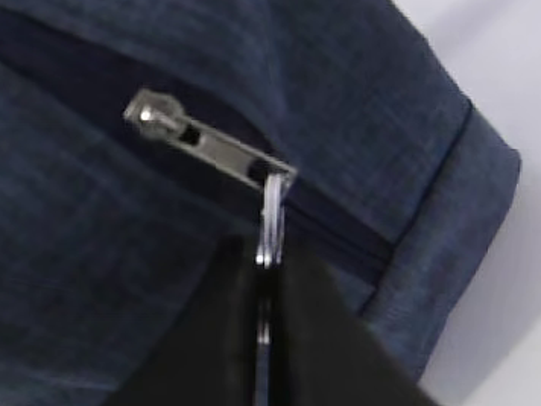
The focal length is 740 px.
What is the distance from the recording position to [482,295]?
9.71 inches

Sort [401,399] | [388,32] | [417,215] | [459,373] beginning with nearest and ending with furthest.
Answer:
[401,399]
[388,32]
[417,215]
[459,373]

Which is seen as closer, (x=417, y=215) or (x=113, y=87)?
(x=113, y=87)

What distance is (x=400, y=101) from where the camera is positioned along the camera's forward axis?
0.15 m

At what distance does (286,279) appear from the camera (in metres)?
0.10

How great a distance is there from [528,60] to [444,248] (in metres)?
0.11

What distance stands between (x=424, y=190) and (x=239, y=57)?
0.226 ft

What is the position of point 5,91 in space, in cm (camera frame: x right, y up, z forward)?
(-3.9, 1.6, 10.8)

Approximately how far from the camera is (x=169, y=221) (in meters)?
0.12

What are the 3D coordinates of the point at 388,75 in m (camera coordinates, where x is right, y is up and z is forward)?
(0.023, 0.025, 0.143)

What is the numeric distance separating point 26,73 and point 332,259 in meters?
0.08

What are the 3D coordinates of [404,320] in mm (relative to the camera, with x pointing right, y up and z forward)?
(34, -29, 193)

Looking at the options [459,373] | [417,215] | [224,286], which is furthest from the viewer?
[459,373]

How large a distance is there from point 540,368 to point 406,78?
12.5cm

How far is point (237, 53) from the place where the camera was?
116mm

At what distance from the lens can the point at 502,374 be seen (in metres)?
0.24

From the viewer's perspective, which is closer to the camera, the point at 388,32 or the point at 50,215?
the point at 50,215

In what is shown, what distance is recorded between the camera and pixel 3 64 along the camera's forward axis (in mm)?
108

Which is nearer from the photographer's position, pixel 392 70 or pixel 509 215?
pixel 392 70

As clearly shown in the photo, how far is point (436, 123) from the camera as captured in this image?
160 millimetres

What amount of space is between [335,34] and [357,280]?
60 mm

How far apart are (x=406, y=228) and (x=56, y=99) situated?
90 millimetres

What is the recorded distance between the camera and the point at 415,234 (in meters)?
0.17
